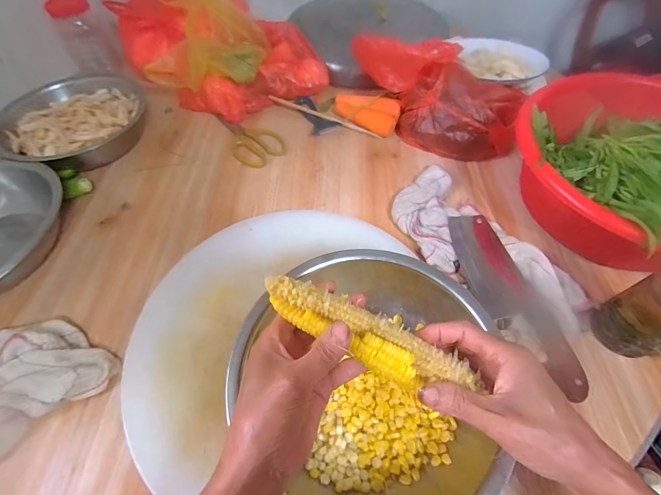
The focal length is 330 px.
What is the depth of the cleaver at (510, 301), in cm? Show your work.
Edge pixels: (453, 217), (579, 402)
Actual span ≈ 32.0 cm
Span in the image = √((579 - 453)² + (402 - 217)²) = 224 px
Distance from the camera = focal length × actual span / span in the image = 330 × 32.0 / 224 = 47.1 cm
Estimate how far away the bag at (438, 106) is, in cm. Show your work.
Edge pixels: (352, 52), (526, 96)
Actual span ≈ 34.8 cm
Span in the image = √((526 - 352)² + (96 - 52)²) = 179 px
Distance from the camera = focal length × actual span / span in the image = 330 × 34.8 / 179 = 64.2 cm
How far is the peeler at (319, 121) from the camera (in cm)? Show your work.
Edge pixels: (296, 99), (331, 130)
Actual span ≈ 10.2 cm
Span in the image = √((331 - 296)² + (130 - 99)²) = 47 px
Distance from the camera = focal length × actual span / span in the image = 330 × 10.2 / 47 = 71.6 cm
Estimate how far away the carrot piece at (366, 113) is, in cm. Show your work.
Edge pixels: (333, 106), (398, 119)
Actual span ≈ 14.3 cm
Span in the image = √((398 - 333)² + (119 - 106)²) = 66 px
Distance from the camera = focal length × actual span / span in the image = 330 × 14.3 / 66 = 71.5 cm
